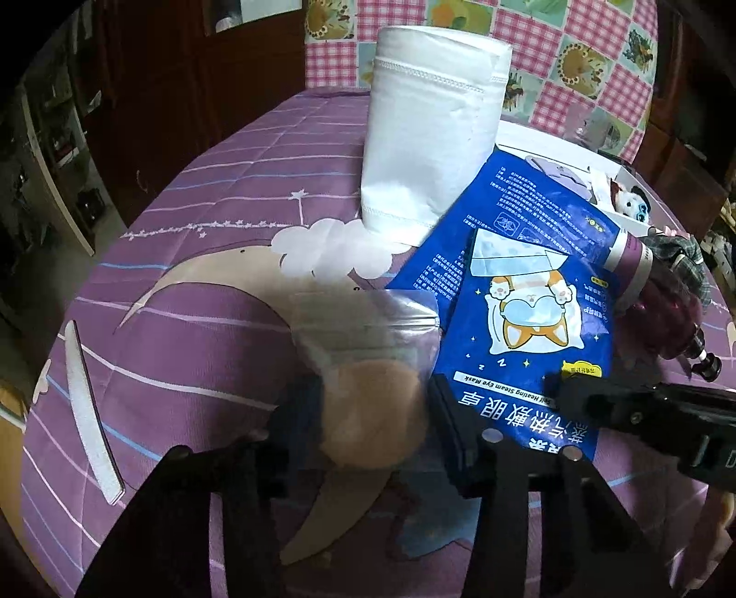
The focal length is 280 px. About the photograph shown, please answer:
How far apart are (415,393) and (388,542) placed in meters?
0.07

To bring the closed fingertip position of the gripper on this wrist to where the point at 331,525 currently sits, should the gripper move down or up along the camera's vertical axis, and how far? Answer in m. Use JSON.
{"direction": "down", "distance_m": 0.055}

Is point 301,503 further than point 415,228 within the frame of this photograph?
No

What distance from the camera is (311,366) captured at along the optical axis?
13.3cm

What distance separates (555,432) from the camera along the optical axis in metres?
0.10

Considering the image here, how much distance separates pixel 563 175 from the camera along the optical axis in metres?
0.19

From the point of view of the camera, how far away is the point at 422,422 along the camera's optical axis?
11.4 cm

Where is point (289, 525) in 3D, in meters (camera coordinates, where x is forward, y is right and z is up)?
(0.090, -0.036, -0.092)

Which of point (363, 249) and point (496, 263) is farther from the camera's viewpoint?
point (363, 249)

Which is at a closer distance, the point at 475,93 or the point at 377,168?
the point at 475,93

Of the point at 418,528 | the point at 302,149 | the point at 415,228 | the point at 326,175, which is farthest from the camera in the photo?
the point at 302,149

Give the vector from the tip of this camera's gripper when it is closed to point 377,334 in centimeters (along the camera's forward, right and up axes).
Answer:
(0.9, 0.2, 2.2)

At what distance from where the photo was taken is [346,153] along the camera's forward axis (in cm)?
27.4

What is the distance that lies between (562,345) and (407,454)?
0.297ft

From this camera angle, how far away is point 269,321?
149 mm

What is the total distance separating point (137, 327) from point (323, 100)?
512 mm

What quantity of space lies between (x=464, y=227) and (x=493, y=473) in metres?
0.13

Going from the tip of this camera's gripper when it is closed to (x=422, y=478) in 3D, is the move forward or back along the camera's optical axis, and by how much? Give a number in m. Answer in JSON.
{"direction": "back", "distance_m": 0.027}

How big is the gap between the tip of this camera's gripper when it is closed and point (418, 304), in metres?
0.05

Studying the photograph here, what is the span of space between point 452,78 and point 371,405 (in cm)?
16.3

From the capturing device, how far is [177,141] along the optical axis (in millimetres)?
591

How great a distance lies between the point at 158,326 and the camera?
0.477 feet

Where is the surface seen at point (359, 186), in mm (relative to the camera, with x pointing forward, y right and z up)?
(230, -13, 106)

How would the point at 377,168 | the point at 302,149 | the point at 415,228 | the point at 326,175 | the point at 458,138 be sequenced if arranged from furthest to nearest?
the point at 302,149 → the point at 326,175 → the point at 415,228 → the point at 377,168 → the point at 458,138

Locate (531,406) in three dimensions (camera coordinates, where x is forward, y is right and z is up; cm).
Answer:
(10.9, 7.2, -4.4)

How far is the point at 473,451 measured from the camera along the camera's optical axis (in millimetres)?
72

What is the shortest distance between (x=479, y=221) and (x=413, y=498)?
0.486ft
